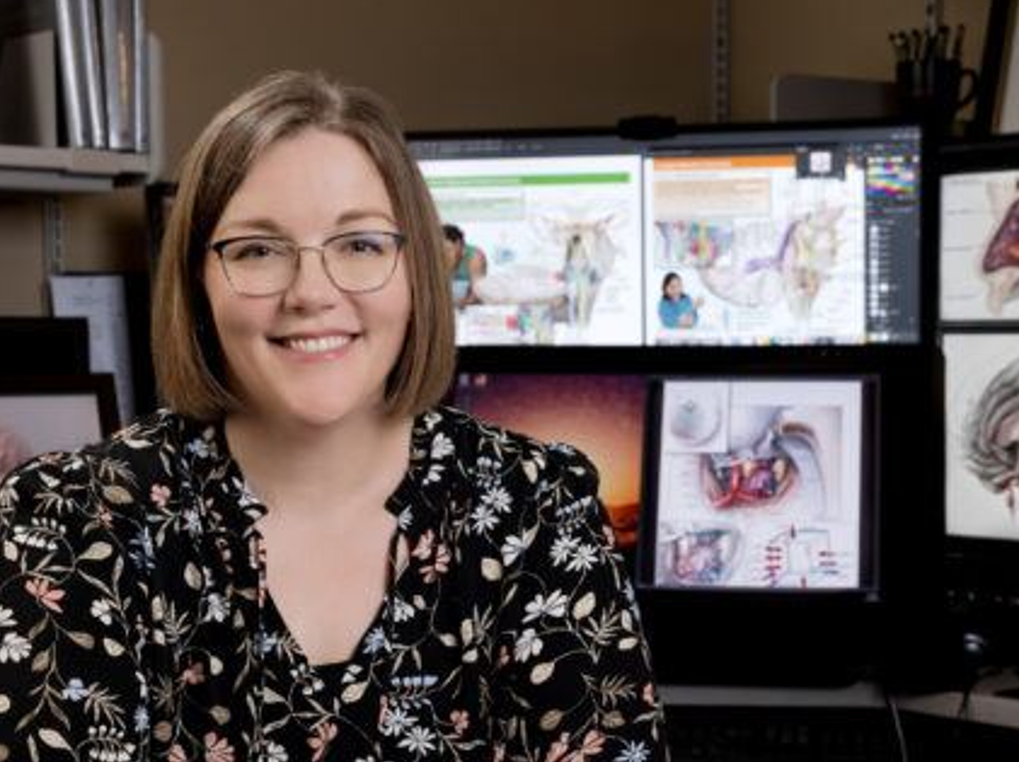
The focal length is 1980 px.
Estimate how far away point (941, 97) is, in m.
2.840
